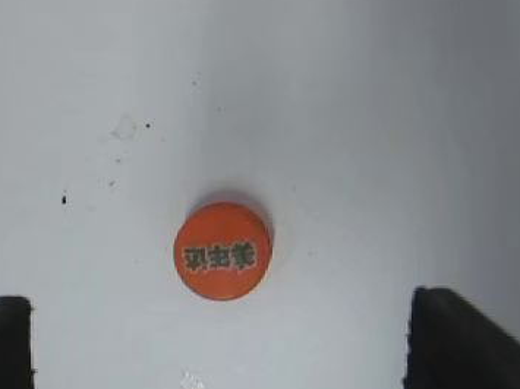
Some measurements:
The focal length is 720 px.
In 3D, how far are the fingertips from the orange cap at 223,242, in cm? Answer in a sentence.
The straight-line distance between the gripper tips and the orange cap at 223,242 is 9.1 centimeters.

